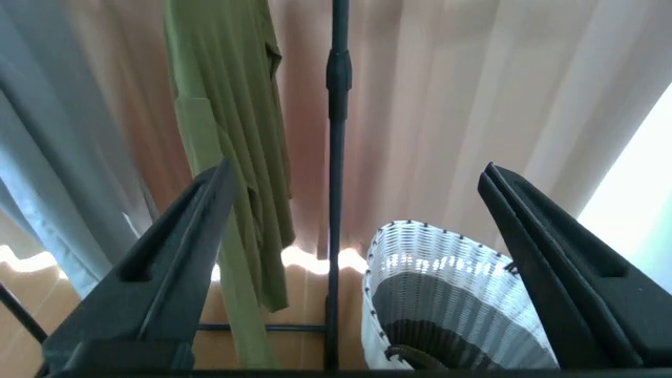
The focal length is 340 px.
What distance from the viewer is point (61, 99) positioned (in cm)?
45.2
